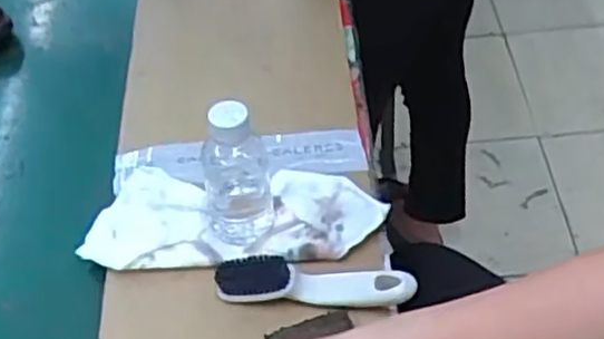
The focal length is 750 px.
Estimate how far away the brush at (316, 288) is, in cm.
62.9
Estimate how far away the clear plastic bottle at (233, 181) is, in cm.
64.0
